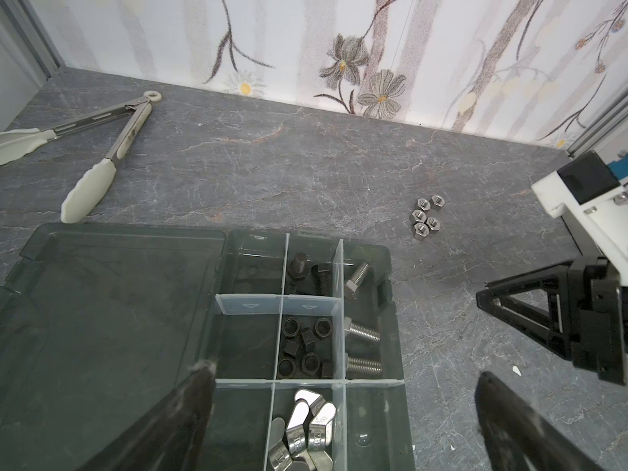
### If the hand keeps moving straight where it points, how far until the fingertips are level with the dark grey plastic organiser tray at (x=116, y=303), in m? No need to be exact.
0.16

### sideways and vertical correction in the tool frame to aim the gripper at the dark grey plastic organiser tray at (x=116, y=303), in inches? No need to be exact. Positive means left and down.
9, 4

